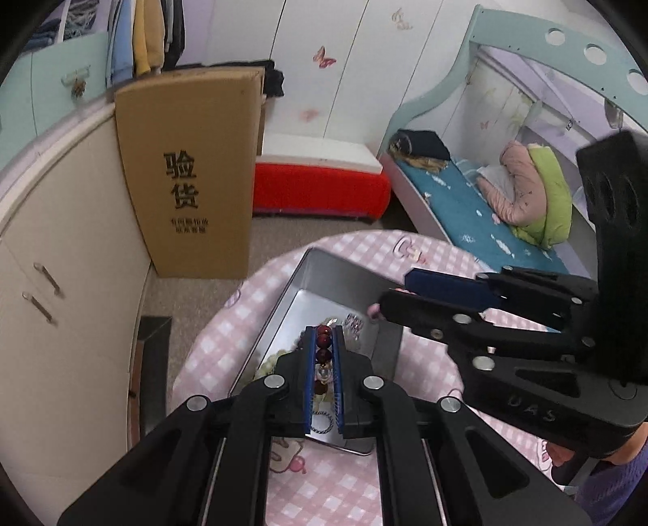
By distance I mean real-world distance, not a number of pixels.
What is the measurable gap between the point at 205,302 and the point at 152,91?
820 millimetres

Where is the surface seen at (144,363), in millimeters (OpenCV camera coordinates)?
(-684, 348, 716)

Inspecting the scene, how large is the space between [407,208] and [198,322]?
3.662ft

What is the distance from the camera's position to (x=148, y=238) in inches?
31.19

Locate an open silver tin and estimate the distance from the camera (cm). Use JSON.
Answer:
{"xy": [320, 275], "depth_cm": 23.4}

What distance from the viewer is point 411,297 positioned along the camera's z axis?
116 mm

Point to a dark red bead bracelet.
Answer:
(323, 344)

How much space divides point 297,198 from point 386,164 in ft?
1.97

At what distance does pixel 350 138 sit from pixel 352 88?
328mm

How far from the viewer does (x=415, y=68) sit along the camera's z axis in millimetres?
1009

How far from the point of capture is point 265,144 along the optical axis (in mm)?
1127

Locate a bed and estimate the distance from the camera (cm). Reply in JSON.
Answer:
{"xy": [466, 206], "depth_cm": 113.9}

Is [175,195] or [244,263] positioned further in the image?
[244,263]

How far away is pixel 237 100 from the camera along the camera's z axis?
503 mm

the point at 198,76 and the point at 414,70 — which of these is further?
the point at 414,70

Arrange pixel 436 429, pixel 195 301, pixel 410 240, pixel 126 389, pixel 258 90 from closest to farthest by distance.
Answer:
pixel 436 429 < pixel 410 240 < pixel 258 90 < pixel 126 389 < pixel 195 301

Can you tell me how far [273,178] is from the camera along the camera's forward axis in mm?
1114

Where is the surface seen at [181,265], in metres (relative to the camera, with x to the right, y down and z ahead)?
(-0.612, -0.027, 0.937)

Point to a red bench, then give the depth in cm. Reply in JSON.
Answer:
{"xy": [320, 190], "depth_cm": 122.4}

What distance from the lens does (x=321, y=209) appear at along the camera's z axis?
52.16 inches

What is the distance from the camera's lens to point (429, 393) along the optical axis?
214 millimetres
